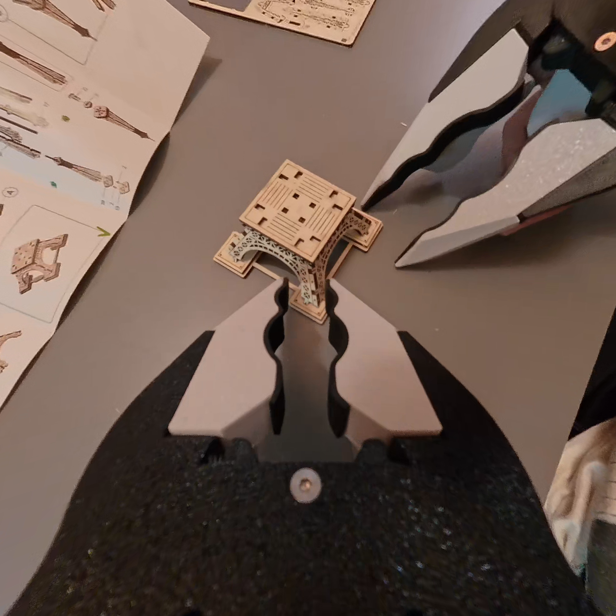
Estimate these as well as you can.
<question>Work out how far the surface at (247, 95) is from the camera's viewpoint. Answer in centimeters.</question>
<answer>21.6 cm</answer>
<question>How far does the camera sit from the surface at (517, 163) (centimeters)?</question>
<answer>12.2 cm</answer>
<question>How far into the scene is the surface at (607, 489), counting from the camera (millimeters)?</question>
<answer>159 mm</answer>
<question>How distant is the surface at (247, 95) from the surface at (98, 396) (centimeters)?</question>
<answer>24.9 cm</answer>
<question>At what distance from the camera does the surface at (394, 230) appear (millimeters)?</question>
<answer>181 mm</answer>
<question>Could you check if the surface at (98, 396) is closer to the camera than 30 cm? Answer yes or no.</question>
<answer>yes</answer>
